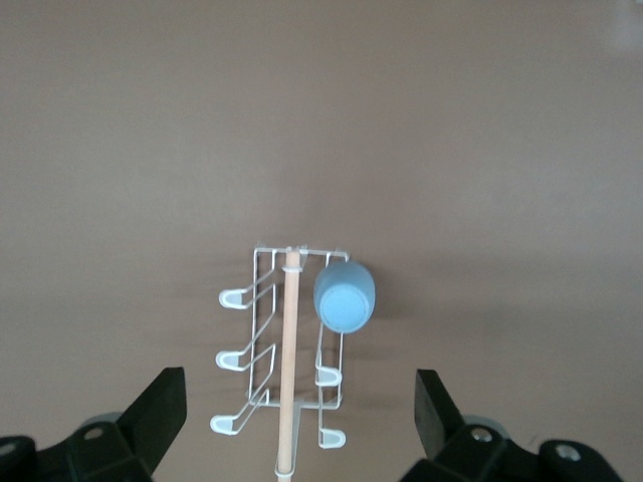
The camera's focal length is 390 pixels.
how far is the cup holder @ (291,382) away from the gripper tips
1: 24.9 centimeters 2: 111.1 centimeters 3: 11.8 centimeters 4: 52.6 centimeters
Answer:
1
